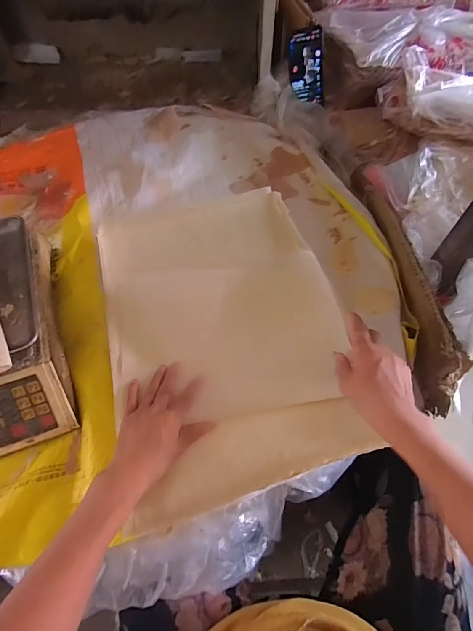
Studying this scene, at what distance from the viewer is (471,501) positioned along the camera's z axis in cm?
29.2

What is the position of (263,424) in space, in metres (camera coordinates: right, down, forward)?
(0.036, 0.144, 0.441)

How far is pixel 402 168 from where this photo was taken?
0.635 metres

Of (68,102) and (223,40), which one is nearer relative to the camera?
(68,102)

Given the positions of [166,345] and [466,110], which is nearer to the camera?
[166,345]

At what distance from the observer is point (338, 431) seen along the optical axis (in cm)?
41.5

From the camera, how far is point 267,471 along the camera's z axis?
1.376 feet

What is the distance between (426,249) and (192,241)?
15.30 inches

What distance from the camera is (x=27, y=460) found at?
16.85 inches

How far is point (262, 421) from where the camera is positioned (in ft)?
1.454

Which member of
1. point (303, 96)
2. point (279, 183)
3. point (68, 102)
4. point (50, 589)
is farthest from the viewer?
point (68, 102)

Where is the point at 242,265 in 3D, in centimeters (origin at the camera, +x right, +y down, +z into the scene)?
(1.0, -8.4, 56.6)

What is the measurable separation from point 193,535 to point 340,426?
0.745ft

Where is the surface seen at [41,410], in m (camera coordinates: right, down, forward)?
(-0.248, 0.121, 0.426)

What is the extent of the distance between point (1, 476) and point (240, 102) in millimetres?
960

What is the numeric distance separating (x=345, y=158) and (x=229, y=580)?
0.765m

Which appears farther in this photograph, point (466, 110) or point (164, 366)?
point (466, 110)

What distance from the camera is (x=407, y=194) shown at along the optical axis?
0.577 metres

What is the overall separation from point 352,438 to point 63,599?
0.328m

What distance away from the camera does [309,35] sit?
715 mm

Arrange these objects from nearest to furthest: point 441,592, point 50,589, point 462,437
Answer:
point 50,589 < point 441,592 < point 462,437

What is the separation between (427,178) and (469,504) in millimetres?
510

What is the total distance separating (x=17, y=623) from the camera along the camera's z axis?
26.9cm
